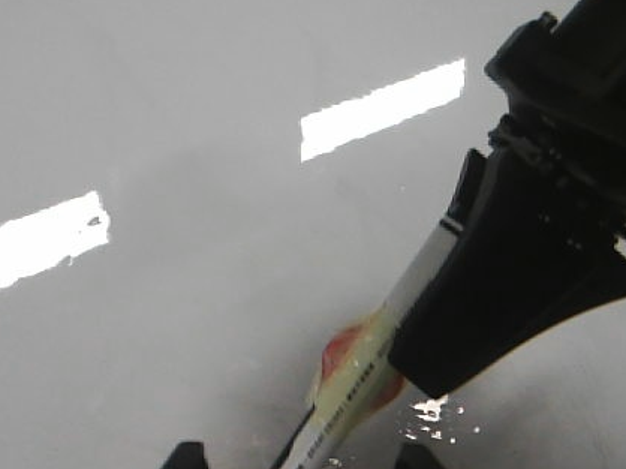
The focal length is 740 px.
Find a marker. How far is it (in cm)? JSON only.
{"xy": [363, 375], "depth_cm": 23.8}
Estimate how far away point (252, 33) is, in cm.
39.8
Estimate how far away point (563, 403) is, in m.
0.365
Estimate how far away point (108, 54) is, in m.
0.343
